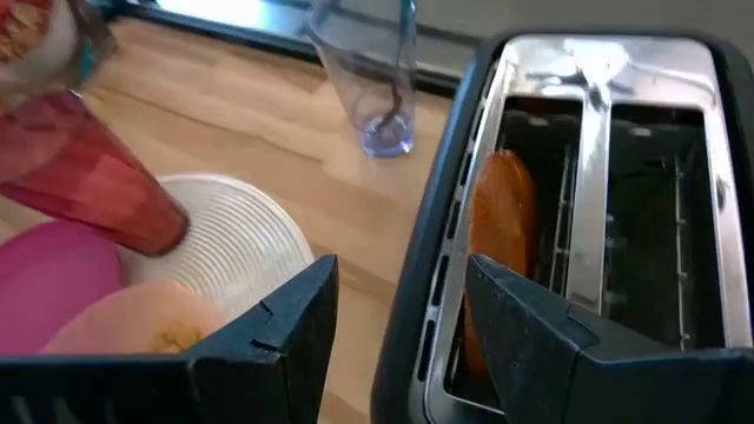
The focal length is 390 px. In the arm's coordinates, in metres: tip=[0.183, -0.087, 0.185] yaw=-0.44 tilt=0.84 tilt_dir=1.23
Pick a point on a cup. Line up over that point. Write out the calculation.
Cup: pixel (74, 176)
Spot straight below the gripper: (417, 302)
Error right in the image: about -0.247 m
Error up in the image: about 0.118 m
Image right, in the arm's axes = (cos(yaw), sin(yaw)) = (cos(-0.44), sin(-0.44)) = (0.905, -0.426)
Image up, in the arm's axes = (-sin(yaw), cos(yaw)) = (0.426, 0.905)
Move = error right * image right + error up * image up = -0.247 * (0.905, -0.426) + 0.118 * (0.426, 0.905) = (-0.173, 0.212) m
Goal = tip + move = (0.183, -0.087) + (-0.173, 0.212) = (0.010, 0.125) m
Length of the move = sqrt((-0.173)^2 + 0.212^2) = 0.274 m
Already lined up (within 0.02 m)? 0.274 >= 0.02, so no
